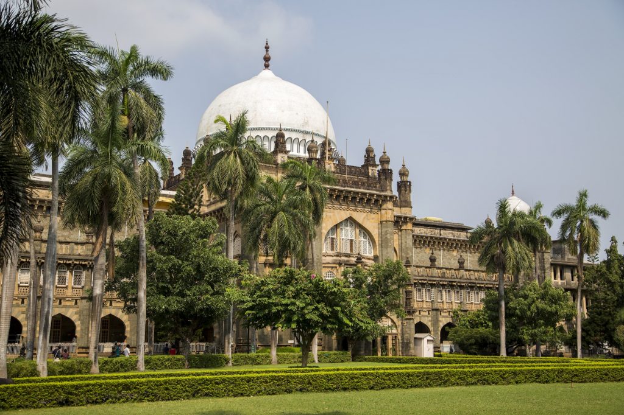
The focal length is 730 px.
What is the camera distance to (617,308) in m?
54.7

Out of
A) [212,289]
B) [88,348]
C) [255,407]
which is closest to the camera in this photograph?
[255,407]

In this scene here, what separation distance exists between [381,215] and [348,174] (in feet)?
13.2

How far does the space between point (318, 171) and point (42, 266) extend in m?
18.1

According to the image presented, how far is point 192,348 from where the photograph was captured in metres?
46.5

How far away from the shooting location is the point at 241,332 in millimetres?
49281

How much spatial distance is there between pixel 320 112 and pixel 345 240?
14.0 metres

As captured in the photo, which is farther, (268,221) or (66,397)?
(268,221)

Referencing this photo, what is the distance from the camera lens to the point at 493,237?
48062 mm

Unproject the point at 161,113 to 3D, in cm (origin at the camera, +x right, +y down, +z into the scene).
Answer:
(-734, -460, 3550)

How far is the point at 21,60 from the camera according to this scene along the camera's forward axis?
16703 millimetres

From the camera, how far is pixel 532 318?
49.2 m

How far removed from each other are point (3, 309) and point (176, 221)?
12.1 meters

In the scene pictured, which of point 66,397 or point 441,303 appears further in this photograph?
point 441,303

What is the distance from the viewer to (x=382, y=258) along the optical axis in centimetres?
5500

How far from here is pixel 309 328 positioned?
1262 inches

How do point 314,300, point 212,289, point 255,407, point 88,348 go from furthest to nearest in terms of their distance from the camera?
point 88,348 > point 212,289 > point 314,300 > point 255,407

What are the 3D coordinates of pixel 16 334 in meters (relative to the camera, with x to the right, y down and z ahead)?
(-18.19, 7.85, 44.69)

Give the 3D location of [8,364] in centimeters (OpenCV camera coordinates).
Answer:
(-1163, 602, 2789)

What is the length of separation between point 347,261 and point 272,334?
12109 millimetres

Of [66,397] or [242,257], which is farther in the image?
[242,257]

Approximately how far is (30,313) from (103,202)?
266 inches

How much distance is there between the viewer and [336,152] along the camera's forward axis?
64.0 m
